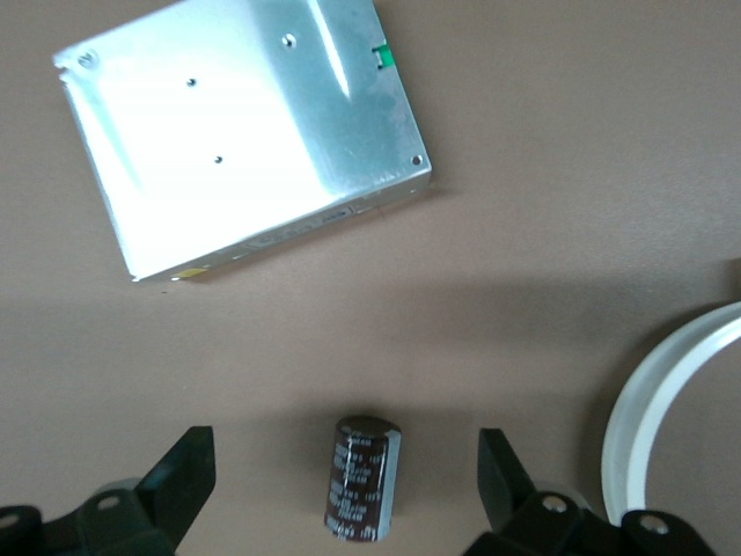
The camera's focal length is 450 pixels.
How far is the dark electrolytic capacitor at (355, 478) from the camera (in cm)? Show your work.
Physical size ≈ 2.9 cm
Opposite edges: (331, 475), (395, 483)
Size in the image = √((395 - 331)² + (483 - 475)²) = 64 px
Depth = focal length × physical size / size in the image = 450 × 2.9 / 64 = 20.4 cm
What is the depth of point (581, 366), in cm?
21.1
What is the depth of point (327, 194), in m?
0.178
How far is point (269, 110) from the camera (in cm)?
17.8
